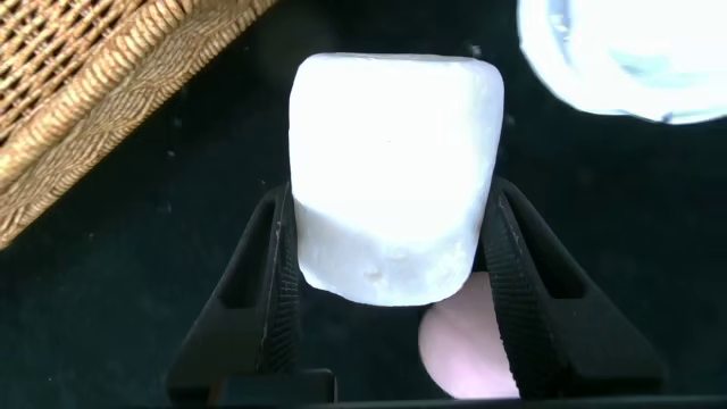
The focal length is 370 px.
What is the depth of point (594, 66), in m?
0.142
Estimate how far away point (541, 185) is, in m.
0.189
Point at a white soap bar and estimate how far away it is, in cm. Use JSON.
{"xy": [398, 114], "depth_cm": 10.2}
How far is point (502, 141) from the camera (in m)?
0.181
